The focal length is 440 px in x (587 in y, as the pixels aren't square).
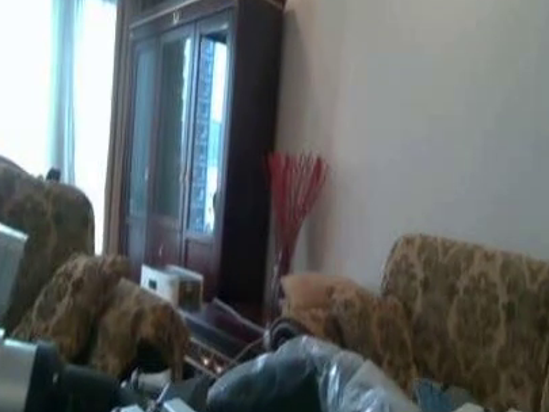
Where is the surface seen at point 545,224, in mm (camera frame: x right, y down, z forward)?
(1188, 60, 1902)

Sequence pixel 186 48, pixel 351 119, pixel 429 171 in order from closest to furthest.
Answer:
pixel 429 171 → pixel 351 119 → pixel 186 48

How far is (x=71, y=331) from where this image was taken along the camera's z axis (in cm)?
158.0

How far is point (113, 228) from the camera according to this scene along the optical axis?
13.531ft

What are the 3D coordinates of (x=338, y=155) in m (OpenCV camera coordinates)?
(0.395, -0.235, 2.760)

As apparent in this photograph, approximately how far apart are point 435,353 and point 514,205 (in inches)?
25.73

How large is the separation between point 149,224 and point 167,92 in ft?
2.653

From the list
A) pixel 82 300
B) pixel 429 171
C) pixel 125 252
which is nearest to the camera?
pixel 82 300

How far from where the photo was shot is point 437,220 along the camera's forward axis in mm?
2265

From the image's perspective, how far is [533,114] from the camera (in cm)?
197.6

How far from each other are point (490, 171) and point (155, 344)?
1625 mm

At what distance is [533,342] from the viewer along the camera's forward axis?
1.609 meters

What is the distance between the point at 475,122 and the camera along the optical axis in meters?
2.166

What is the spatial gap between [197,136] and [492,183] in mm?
1957

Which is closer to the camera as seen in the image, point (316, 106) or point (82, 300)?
point (82, 300)

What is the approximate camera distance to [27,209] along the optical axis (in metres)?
1.888

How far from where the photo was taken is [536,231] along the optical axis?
1929mm

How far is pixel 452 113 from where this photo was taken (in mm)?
2255

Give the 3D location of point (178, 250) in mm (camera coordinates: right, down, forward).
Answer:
(-714, 247, 3293)

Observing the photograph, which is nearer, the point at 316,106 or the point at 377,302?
the point at 377,302

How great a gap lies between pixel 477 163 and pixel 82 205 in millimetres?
1883

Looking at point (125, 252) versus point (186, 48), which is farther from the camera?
point (125, 252)

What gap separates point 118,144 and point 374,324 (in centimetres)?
305.4
